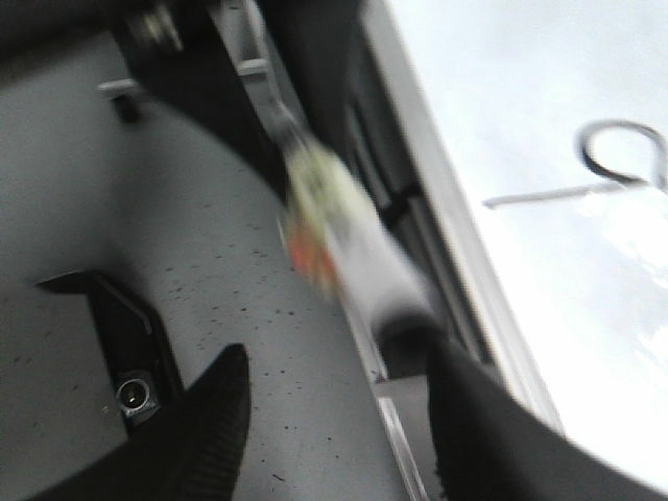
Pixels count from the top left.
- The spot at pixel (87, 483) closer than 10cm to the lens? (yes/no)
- yes
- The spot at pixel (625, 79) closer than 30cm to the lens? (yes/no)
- yes
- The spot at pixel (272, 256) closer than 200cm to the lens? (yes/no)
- yes
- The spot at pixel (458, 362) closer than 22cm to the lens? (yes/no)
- yes
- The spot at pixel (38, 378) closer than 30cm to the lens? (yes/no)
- no
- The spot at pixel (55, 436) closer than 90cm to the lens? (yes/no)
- yes
